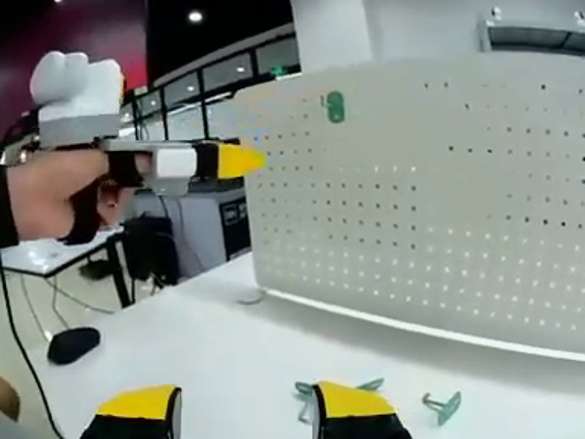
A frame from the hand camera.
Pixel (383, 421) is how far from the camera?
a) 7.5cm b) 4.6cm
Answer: a
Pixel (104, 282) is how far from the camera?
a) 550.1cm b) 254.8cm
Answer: b
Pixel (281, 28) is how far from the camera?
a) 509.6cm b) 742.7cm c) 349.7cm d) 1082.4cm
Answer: c
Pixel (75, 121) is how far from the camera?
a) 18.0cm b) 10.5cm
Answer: a
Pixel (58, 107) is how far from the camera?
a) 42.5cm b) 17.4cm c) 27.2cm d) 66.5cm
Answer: b
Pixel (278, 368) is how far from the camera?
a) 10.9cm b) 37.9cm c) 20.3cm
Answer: b
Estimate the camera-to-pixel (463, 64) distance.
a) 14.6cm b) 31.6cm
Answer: b
